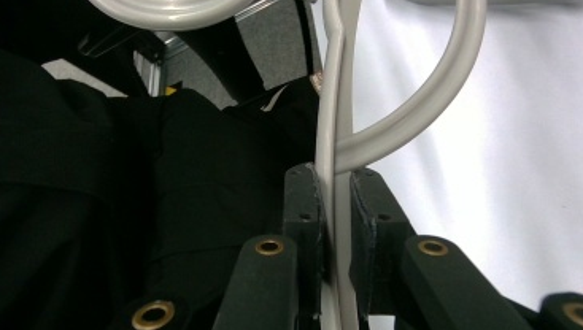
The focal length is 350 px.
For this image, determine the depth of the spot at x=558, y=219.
Estimated at 169 mm.

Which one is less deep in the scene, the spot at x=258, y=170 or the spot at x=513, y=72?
The spot at x=513, y=72 is closest.

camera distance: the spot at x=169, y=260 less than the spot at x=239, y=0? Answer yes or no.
No.

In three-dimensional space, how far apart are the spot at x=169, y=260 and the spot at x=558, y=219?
~267 mm

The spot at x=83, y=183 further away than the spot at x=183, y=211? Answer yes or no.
No.

